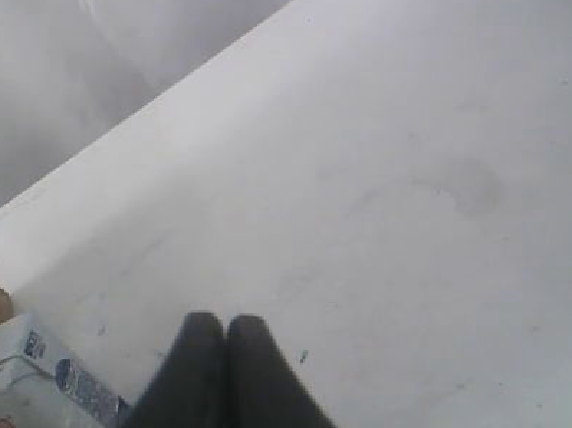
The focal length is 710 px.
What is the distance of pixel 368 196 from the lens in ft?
1.41

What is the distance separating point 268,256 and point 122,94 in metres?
0.43

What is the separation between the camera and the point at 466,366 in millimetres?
310

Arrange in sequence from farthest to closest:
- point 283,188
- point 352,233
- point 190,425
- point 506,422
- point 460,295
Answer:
point 283,188 → point 352,233 → point 460,295 → point 506,422 → point 190,425

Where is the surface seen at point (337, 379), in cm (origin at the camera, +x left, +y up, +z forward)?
(-2.3, -7.8, 34.0)

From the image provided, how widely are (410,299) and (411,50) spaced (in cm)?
24.2

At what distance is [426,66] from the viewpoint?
0.50m

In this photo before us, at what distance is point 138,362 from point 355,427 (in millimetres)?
163

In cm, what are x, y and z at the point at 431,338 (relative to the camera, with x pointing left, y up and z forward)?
(-6.5, -5.6, 33.0)

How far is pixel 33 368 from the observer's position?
0.30 m

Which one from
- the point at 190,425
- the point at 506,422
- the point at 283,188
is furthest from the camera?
the point at 283,188

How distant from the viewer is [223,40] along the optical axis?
80.6cm

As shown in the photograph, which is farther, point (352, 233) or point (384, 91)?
point (384, 91)

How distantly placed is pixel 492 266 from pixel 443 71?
0.19m

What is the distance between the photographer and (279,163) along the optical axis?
515mm

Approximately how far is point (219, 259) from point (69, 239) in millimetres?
204

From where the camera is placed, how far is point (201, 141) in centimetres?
61.0

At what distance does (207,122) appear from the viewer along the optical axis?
2.083ft

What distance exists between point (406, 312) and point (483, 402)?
64 millimetres

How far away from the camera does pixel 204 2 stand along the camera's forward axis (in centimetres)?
77.9

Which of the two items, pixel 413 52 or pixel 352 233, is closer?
pixel 352 233

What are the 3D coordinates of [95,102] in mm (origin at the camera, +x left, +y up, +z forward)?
(219, 128, 795)

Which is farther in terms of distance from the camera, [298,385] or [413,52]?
[413,52]
